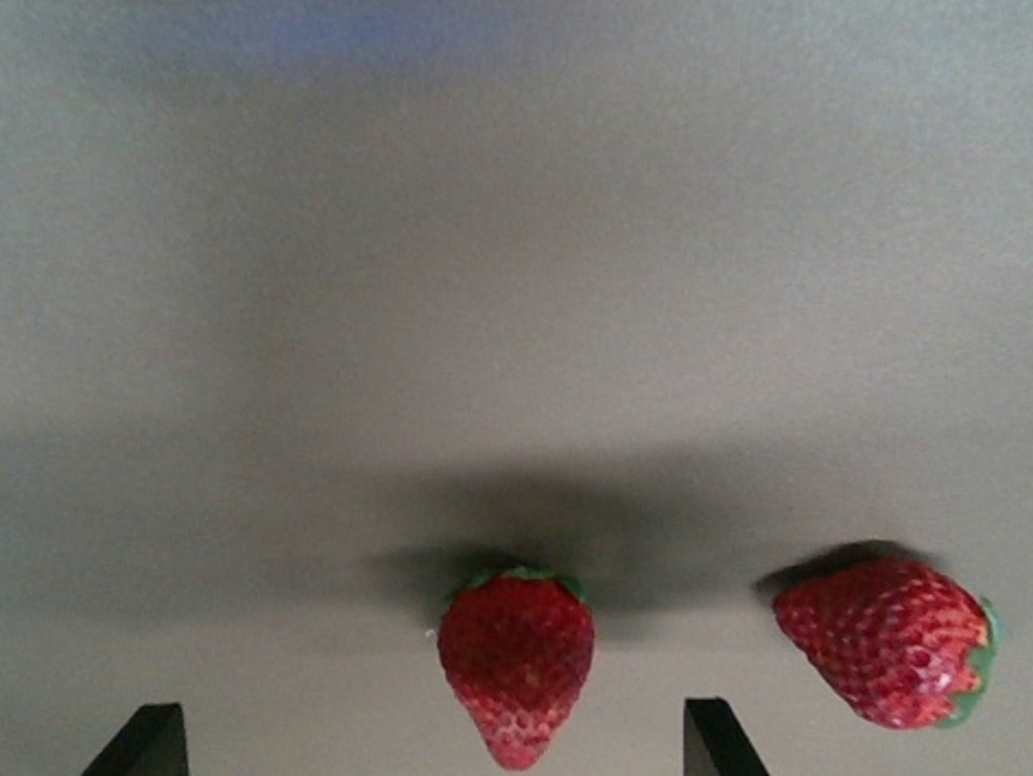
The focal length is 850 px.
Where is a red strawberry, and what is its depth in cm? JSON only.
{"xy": [518, 628], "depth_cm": 15.9}
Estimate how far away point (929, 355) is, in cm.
14.6
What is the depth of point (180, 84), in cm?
13.0
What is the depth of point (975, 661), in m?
0.151
